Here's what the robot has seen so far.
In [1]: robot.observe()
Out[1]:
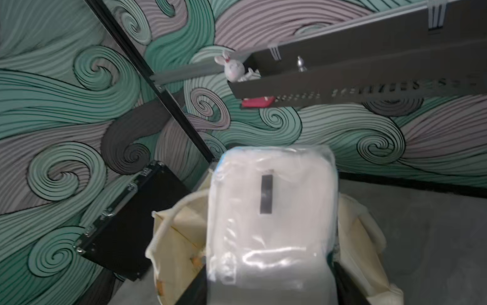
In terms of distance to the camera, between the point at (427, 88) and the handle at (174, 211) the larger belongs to the handle at (174, 211).
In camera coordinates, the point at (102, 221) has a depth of 62 cm.
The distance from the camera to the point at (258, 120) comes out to 70 cm.
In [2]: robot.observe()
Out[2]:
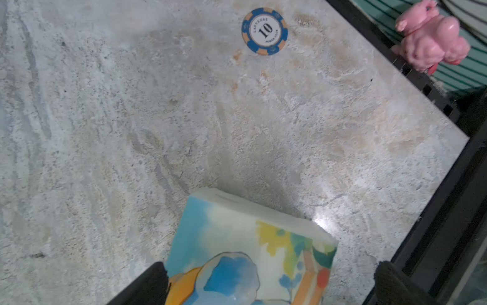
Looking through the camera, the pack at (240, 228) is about 12 cm away.
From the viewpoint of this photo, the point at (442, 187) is 18 cm away.
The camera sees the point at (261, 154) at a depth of 18 cm.
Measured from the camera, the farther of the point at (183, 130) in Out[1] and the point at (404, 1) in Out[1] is the point at (183, 130) in Out[1].
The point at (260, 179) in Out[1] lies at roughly 8 cm from the camera.
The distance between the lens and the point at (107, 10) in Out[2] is 20 cm.
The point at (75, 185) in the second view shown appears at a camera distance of 18 cm.
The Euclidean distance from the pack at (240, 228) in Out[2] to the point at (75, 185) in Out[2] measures 14 cm.
